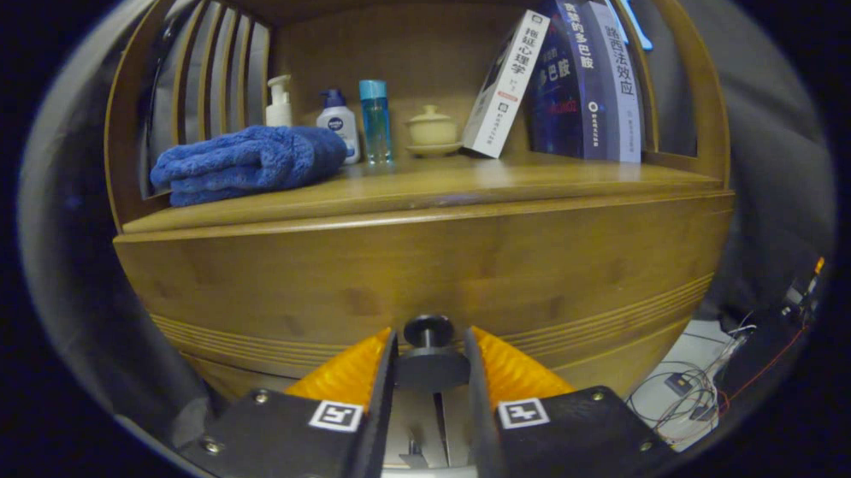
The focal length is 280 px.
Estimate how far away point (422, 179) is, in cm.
18.3
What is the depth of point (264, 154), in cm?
17.5
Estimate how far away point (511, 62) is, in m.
0.270
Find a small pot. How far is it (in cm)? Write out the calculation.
Pixel: (433, 128)
Edges: (406, 125), (456, 125)
Size in pixels = 456 - 406 = 50 px
True size: about 6.9 cm
Distance from the camera = focal length * true size / size in pixels = 280 * 6.9 / 50 = 38.6 cm
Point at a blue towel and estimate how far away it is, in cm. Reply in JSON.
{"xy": [262, 158], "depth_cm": 17.7}
